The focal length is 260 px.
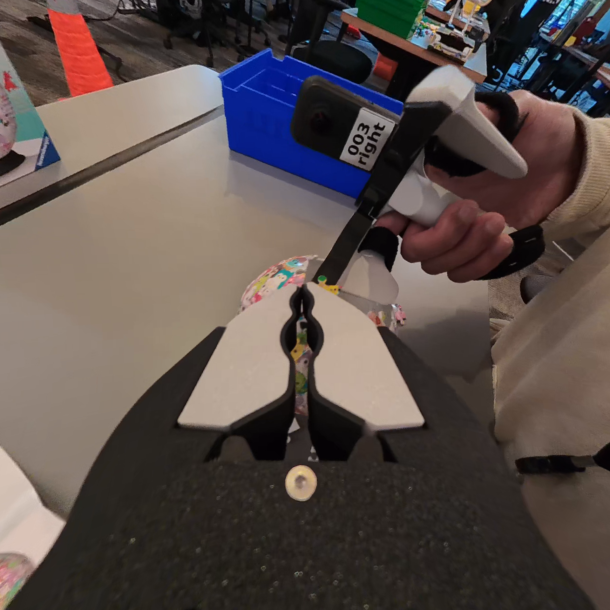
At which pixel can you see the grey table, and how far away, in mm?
[132,264], 287 mm

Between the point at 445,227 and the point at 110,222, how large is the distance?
360mm

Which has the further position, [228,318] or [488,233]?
[228,318]

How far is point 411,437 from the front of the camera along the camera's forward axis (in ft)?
0.199

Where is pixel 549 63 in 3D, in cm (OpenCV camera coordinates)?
(334.6, -330.7, 349.8)

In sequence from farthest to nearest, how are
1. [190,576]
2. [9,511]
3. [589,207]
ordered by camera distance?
[589,207], [9,511], [190,576]

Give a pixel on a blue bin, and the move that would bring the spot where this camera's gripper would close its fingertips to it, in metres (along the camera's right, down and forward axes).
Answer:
(281, 132), offset (-0.037, -0.262, 0.259)

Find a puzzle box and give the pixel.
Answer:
[19, 132]

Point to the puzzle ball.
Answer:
(277, 277)

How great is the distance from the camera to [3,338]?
0.719ft

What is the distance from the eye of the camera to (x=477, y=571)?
0.039 meters

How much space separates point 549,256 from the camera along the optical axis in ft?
6.091

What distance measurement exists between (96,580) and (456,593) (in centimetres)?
5.3

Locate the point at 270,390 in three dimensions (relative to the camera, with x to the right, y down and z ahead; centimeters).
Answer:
(-1.0, 2.4, 7.1)

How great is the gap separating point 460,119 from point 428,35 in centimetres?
202.0

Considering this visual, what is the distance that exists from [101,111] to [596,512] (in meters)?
0.754

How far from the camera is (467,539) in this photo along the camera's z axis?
1.66 inches

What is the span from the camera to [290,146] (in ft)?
1.365

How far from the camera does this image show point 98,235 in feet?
0.970

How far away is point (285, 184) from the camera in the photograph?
0.436m

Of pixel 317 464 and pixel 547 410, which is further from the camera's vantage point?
pixel 547 410
